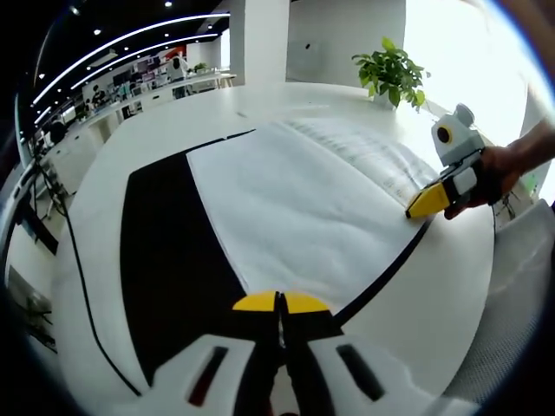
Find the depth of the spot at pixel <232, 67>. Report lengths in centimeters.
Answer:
223.9
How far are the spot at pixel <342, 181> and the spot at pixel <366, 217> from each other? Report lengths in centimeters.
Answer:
5.8
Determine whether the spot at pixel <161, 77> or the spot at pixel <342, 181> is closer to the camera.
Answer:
spot at pixel <342, 181>
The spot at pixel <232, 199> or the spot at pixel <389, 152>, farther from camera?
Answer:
spot at pixel <389, 152>
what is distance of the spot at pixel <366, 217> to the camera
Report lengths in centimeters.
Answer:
17.0
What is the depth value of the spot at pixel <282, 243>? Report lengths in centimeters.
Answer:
15.3
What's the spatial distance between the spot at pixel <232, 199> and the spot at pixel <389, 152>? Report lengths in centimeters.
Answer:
27.9
